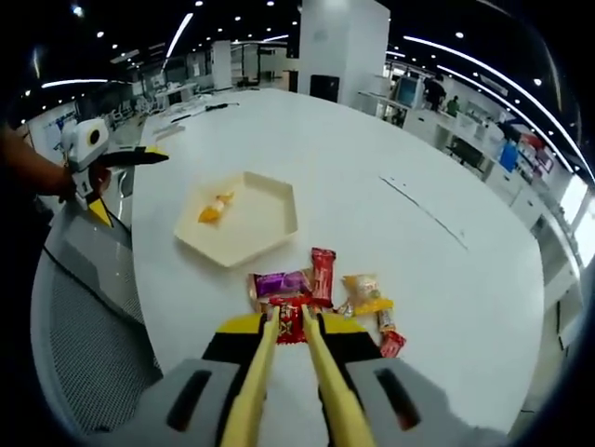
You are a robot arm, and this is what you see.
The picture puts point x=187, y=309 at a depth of 22.1 cm.
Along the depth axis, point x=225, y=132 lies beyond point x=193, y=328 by 42.7 cm.
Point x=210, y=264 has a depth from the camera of 27.3 cm.
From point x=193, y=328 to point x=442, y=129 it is 273.3 cm.
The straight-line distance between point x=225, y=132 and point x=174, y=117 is 60.7 cm.
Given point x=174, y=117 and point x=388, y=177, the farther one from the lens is point x=174, y=117.
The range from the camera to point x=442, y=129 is 162.8 cm.
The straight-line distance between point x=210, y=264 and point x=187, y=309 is 7.9 cm.
